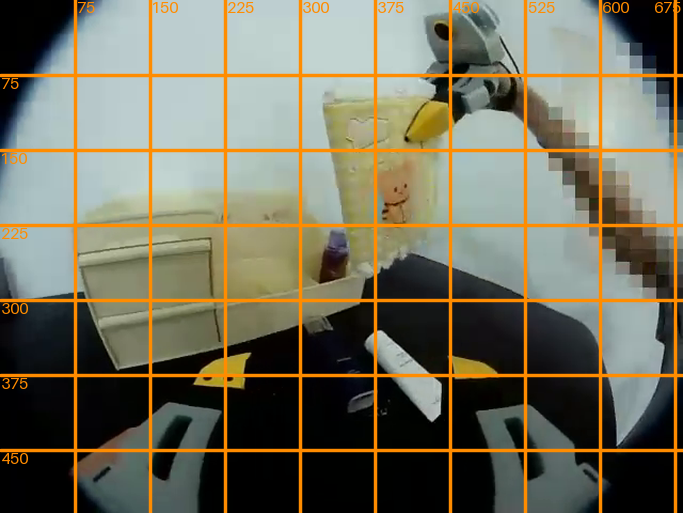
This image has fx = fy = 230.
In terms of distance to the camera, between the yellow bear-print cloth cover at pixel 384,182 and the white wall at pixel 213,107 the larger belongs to the white wall.
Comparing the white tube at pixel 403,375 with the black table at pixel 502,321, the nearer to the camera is the white tube.
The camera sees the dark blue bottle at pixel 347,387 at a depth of one hundred sixty-one millimetres.
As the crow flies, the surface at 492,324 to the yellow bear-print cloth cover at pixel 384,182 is three hundred seventeen millimetres.
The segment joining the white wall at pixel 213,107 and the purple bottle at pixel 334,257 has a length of three hundred twenty-five millimetres.
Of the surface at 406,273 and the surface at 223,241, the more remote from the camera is the surface at 406,273.
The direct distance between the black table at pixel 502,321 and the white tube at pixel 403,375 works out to two hundred seventy-two millimetres.
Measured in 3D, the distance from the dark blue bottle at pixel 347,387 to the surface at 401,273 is three hundred eighty-seven millimetres.
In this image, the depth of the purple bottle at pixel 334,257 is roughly three hundred seventeen millimetres.
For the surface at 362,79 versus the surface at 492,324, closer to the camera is the surface at 492,324.
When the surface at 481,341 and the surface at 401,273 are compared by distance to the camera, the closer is the surface at 481,341.
